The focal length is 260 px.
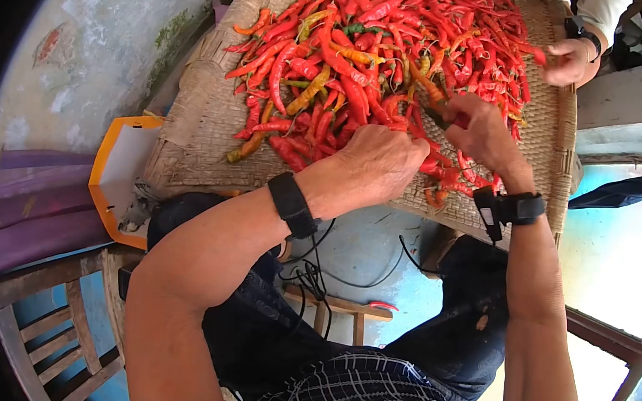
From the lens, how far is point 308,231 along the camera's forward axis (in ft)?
0.700

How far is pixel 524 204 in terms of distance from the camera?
210 millimetres

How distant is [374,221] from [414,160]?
461 mm

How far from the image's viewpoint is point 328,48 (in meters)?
0.279

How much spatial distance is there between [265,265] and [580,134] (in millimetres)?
1137

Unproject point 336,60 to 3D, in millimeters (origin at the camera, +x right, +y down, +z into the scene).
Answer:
(12, -168, 277)

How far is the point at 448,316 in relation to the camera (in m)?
0.329

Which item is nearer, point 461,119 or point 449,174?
point 461,119

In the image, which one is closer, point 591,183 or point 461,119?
point 461,119

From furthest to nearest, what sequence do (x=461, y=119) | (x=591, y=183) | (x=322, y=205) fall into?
1. (x=591, y=183)
2. (x=461, y=119)
3. (x=322, y=205)

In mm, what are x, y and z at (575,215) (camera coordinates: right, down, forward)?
(989, 36, 638)

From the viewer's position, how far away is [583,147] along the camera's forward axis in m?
0.597

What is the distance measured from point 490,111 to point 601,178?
36.15 inches

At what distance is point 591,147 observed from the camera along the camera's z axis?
553 millimetres

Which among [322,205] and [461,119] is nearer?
[322,205]

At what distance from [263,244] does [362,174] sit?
0.104 metres

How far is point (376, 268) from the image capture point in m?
0.692

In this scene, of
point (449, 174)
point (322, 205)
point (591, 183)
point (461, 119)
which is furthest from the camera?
point (591, 183)

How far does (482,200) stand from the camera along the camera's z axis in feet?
0.890

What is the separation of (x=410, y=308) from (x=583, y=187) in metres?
0.891

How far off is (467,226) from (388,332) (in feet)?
1.726

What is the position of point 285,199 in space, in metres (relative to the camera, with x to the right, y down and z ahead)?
(-0.028, -0.001, 0.202)

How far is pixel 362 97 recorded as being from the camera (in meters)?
0.300
